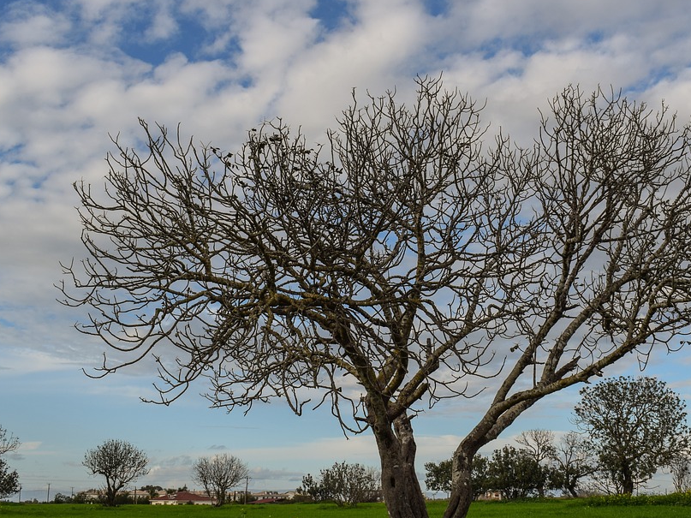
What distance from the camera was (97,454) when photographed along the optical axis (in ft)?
234

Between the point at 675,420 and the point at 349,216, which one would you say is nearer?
the point at 349,216

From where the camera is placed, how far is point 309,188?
11.8 m

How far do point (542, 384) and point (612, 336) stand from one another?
72.6 inches

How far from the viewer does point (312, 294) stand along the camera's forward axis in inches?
460

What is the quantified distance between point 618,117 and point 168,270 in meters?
9.57

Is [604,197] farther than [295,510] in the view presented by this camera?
No

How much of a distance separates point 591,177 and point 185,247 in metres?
8.13

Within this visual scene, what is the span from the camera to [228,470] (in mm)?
80704

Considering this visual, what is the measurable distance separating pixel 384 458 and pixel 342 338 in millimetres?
2832

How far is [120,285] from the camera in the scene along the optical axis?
39.4 ft

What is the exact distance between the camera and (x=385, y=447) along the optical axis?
13249 mm

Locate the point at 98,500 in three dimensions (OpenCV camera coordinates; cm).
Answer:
(-2519, 2482, 7422)

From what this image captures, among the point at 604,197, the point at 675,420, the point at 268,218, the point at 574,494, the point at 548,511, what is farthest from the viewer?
the point at 574,494

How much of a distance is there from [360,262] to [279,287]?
55.8 inches

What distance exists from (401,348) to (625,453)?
135ft

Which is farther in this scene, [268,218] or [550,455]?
[550,455]

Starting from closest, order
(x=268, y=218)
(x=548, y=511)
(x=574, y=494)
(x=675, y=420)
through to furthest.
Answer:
1. (x=268, y=218)
2. (x=548, y=511)
3. (x=675, y=420)
4. (x=574, y=494)

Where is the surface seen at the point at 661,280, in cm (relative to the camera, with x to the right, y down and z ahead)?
(597, 40, 1285)

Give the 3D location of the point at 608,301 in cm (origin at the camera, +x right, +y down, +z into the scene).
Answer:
(529, 86, 1376)

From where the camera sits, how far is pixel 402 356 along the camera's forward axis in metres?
12.7

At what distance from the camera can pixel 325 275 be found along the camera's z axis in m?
12.1

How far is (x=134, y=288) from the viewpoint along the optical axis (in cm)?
1208
